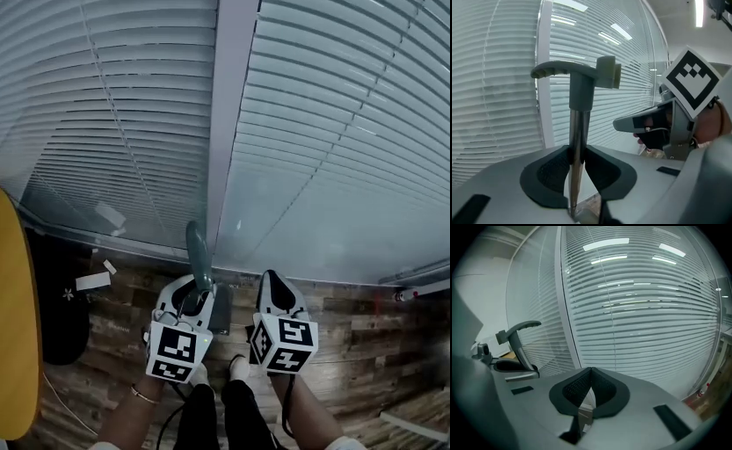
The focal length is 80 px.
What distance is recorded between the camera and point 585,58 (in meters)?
0.276

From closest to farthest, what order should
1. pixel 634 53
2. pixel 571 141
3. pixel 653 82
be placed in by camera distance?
pixel 571 141 < pixel 634 53 < pixel 653 82

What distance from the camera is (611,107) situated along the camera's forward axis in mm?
439

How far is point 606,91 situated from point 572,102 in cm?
32.4

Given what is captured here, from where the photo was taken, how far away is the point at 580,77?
73 millimetres

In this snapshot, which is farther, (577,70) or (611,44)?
(611,44)

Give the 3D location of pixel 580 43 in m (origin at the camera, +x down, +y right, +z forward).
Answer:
(-0.248, -0.035, 0.245)

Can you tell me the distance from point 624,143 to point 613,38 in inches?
27.99

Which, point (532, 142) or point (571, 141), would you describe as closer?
point (571, 141)

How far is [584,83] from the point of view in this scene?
0.246ft

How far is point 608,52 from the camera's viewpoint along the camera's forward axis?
340 mm

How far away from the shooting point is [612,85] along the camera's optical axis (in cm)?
7.5

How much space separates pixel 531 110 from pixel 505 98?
80 millimetres

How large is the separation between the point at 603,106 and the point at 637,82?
0.377 meters

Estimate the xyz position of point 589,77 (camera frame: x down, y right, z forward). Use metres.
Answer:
(-0.032, -0.001, 0.074)

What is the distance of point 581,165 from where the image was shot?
10.1 cm

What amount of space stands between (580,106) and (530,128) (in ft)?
0.729

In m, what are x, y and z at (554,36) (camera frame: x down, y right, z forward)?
(-0.237, -0.110, 0.186)

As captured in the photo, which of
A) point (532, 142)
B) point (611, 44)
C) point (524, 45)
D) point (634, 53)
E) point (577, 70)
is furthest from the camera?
point (634, 53)

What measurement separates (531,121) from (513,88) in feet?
0.358

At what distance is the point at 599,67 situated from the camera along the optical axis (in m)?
0.070

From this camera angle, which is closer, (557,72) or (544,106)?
(557,72)

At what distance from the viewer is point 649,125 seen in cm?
13.2
